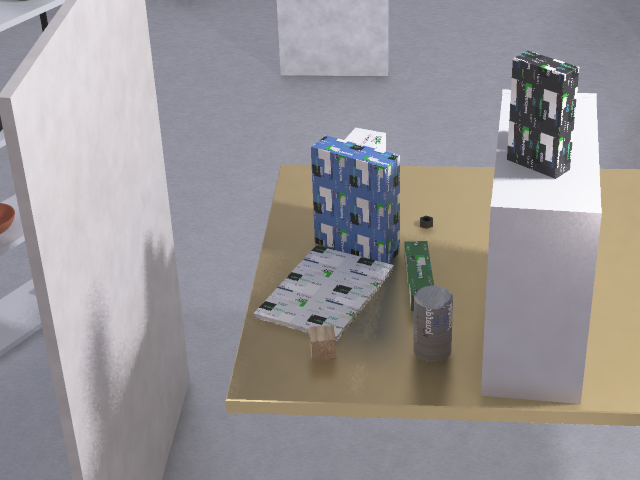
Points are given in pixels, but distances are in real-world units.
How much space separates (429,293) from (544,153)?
0.33 m

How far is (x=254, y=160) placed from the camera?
4.02 meters

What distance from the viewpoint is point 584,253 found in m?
1.81

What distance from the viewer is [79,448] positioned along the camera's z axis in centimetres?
209.7

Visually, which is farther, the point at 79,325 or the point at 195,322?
the point at 195,322

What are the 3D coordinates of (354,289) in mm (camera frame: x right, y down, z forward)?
(65, 93, 2246)

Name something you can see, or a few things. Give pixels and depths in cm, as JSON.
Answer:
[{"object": "can", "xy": [433, 324], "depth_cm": 202.2}, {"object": "book", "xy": [324, 291], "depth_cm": 224.3}]

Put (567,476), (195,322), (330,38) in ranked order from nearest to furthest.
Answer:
1. (567,476)
2. (195,322)
3. (330,38)

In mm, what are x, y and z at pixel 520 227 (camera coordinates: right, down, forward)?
(302, -19, 1807)

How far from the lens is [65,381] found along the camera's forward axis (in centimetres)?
200.9

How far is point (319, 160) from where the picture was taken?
7.508 ft

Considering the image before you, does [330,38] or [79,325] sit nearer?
[79,325]

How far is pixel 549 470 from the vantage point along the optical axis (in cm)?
274.1

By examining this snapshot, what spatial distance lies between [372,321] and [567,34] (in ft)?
9.65

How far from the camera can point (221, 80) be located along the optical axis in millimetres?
4551

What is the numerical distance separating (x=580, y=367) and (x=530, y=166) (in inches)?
13.19

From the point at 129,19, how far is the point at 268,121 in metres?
1.88

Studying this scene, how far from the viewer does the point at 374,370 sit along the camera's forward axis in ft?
6.76
